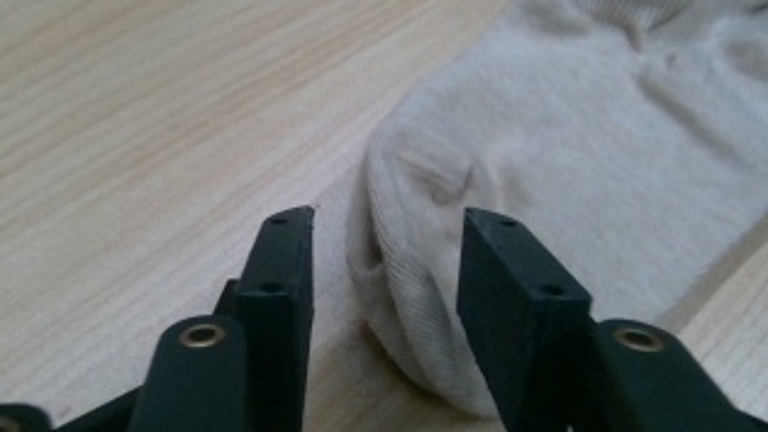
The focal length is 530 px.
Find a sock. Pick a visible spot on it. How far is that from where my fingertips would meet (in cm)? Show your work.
Where the fingertips would meet: at (381, 257), depth ≈ 11.4 cm
Sock: at (627, 113), depth ≈ 14.7 cm
Forward = object depth − fingertip depth = 14.7 − 11.4 = 3.3 cm
Right of the fingertips ≈ 7.2 cm
Down from the fingertips ≈ -3.8 cm
Total distance = √(forward² + right² + down²) = √(3.3² + 7.2² + (-3.8)²) = 8.8 cm
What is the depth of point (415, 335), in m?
0.100
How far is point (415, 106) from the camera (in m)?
0.144
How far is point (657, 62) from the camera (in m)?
0.159
